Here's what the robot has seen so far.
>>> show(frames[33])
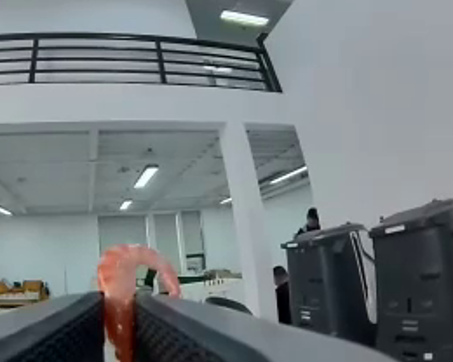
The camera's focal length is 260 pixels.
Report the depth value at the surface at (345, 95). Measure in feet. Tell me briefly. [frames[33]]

Maybe 8.6 ft.

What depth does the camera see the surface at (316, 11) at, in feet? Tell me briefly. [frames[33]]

It's roughly 8.9 ft from the lens.

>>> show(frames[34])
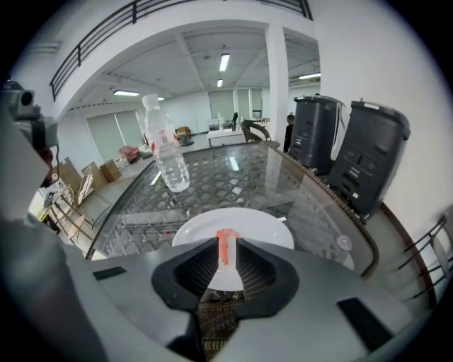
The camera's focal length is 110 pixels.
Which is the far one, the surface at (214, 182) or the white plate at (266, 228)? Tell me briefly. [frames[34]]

The surface at (214, 182) is the more distant one.

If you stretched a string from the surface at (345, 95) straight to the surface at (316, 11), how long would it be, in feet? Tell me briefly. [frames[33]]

I get 3.3 ft.

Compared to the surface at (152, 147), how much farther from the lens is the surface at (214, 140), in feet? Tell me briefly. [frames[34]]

Estimated 5.5 ft.

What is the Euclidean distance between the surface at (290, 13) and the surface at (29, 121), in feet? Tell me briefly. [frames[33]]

I'd say 10.6 ft.

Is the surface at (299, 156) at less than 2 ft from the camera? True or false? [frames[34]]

False.

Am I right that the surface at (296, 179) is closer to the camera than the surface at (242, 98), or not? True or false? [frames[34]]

True.

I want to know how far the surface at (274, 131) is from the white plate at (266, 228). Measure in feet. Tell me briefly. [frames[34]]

That's roughly 6.2 ft.

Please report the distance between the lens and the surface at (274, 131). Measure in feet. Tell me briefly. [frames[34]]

Around 5.3 ft.

